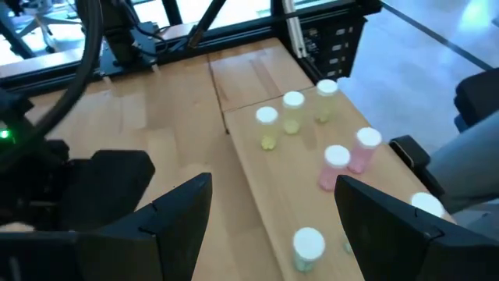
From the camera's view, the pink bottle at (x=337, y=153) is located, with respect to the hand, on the right.
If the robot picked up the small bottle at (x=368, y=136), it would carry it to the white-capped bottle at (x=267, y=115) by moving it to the left in the frame.
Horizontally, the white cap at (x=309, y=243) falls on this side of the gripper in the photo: right
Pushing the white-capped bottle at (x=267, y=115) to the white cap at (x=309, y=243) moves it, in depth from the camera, closer
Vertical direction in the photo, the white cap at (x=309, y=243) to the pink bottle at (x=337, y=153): up.
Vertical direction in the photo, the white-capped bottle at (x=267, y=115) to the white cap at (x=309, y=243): down.
